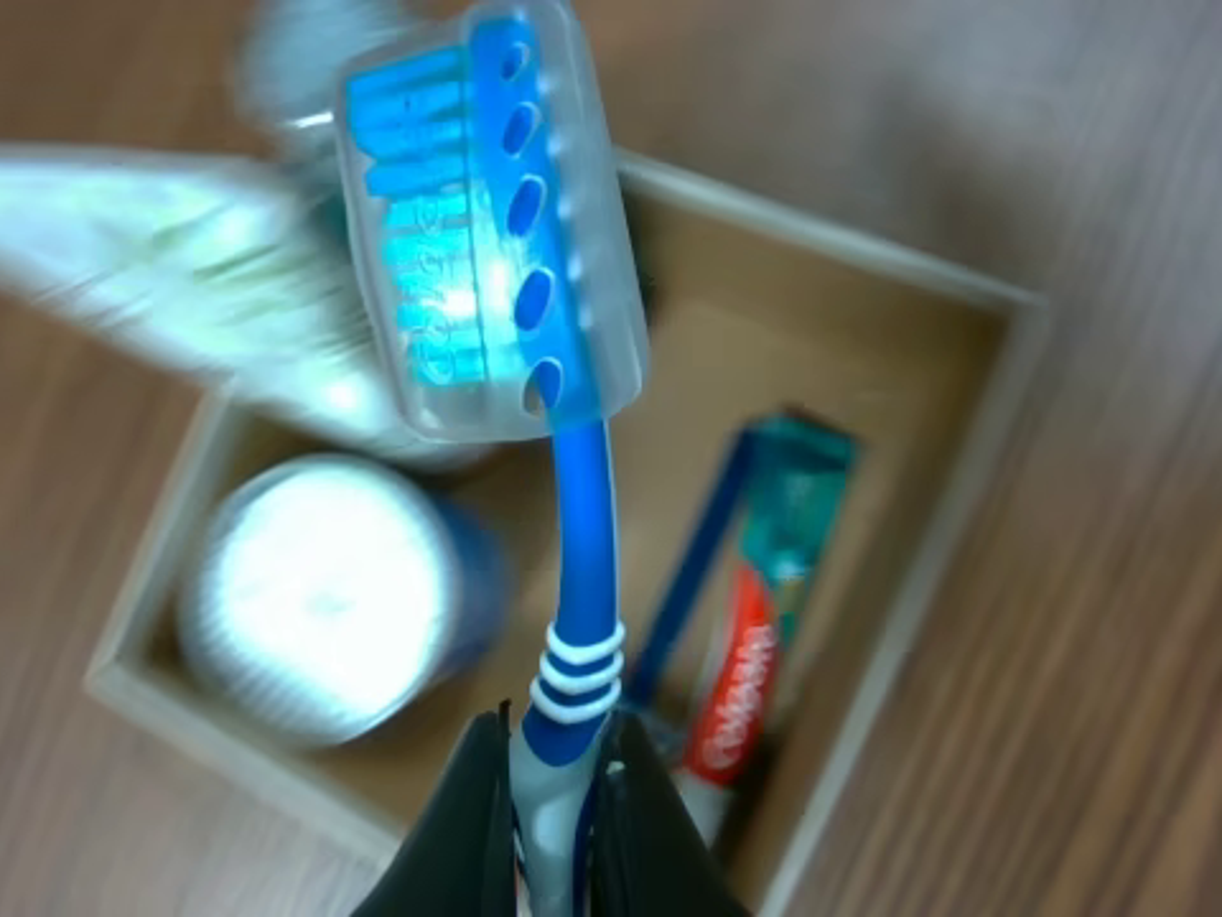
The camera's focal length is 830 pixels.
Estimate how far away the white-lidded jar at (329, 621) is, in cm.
23.3
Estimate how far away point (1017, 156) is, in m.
0.286
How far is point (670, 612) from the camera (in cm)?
29.4
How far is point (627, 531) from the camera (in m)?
0.300
